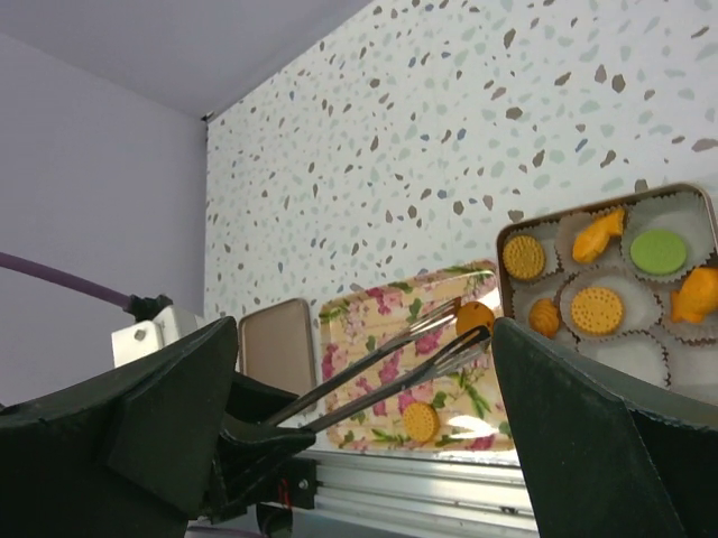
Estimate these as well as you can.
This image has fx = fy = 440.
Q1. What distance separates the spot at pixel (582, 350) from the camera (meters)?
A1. It's roughly 0.425m from the lens.

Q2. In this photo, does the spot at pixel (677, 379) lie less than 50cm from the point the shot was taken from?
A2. Yes

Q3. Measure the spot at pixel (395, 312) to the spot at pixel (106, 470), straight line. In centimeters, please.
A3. approx 53.1cm

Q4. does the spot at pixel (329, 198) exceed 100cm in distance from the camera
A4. No

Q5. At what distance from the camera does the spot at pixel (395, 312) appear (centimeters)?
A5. I'd estimate 60.0cm.

